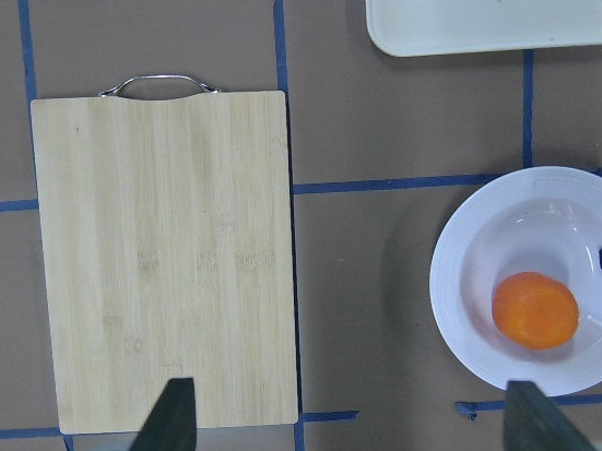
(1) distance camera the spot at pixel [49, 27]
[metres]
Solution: 0.476
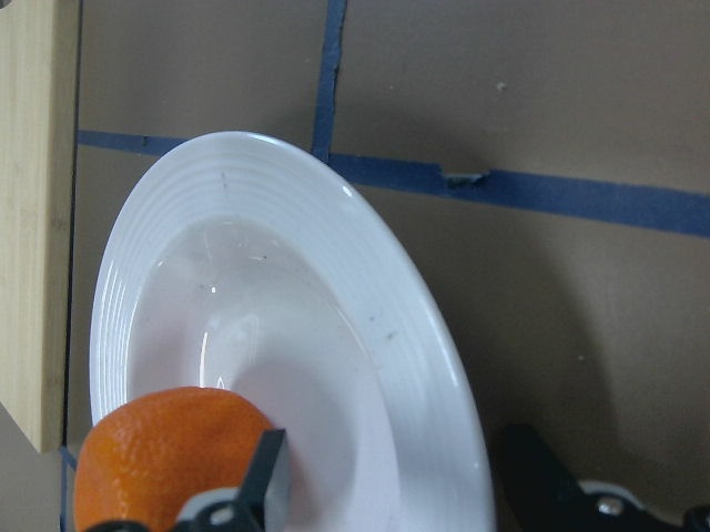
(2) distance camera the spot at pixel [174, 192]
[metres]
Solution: 0.202
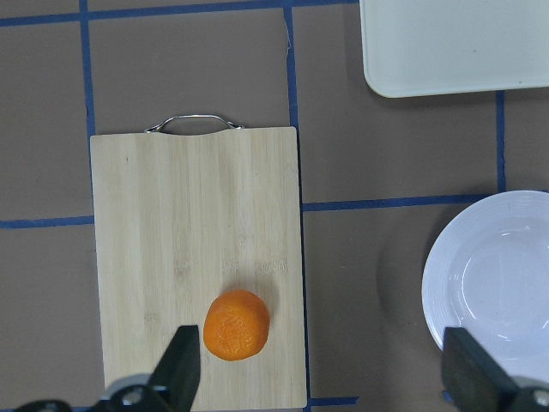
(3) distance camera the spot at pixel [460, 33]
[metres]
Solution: 0.457
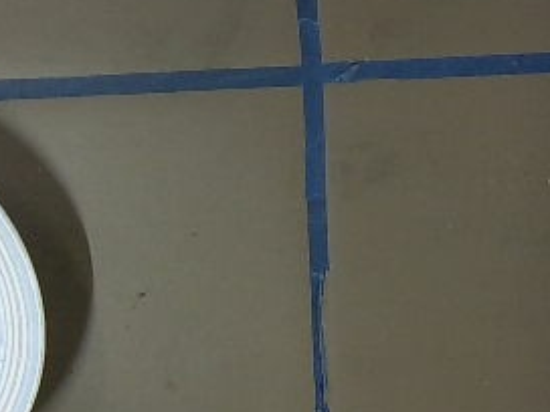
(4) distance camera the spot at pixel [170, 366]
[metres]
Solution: 0.505
